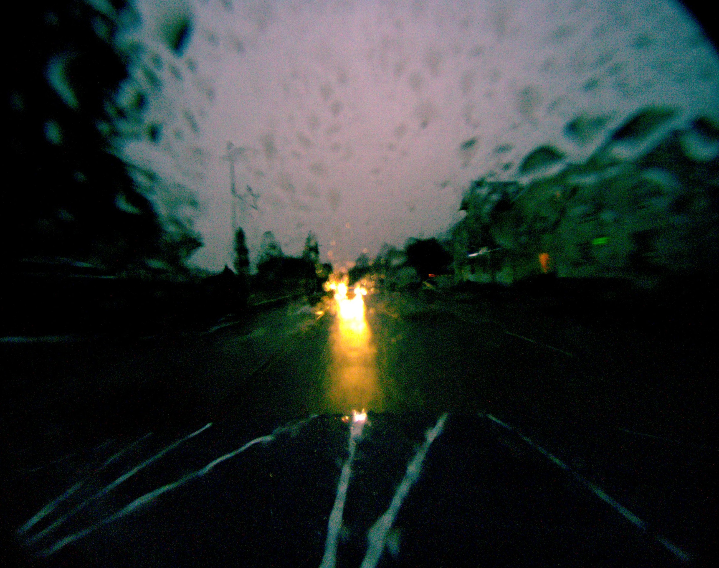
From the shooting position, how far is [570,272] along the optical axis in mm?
18430

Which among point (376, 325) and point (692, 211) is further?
point (692, 211)

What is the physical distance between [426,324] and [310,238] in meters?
59.5

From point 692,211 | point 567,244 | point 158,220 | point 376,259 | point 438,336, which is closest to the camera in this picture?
point 158,220

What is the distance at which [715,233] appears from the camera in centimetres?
1180

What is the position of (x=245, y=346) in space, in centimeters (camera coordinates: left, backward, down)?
(324, -711, 167)

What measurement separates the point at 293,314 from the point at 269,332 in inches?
210

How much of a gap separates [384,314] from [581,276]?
14.7 metres

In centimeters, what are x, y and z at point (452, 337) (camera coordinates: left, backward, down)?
(-278, -767, 153)

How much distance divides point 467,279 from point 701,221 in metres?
21.6

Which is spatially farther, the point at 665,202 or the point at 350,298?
the point at 350,298

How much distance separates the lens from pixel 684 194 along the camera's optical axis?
12240 millimetres

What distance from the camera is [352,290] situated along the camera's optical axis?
1178 inches

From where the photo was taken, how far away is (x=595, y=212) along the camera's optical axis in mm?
16752

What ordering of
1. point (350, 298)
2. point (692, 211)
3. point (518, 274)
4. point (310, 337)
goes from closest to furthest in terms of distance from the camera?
point (310, 337) → point (692, 211) → point (518, 274) → point (350, 298)

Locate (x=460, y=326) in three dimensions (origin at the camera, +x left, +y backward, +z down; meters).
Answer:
(-3.84, -9.72, 1.53)

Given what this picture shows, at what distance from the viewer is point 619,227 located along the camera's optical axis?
15.2 metres

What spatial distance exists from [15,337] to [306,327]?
7952 millimetres

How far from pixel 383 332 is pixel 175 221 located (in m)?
7.23

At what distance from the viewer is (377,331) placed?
30.0 feet

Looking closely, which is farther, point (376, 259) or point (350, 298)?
point (376, 259)

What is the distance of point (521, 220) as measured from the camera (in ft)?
81.0

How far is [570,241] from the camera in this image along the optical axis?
1835 centimetres
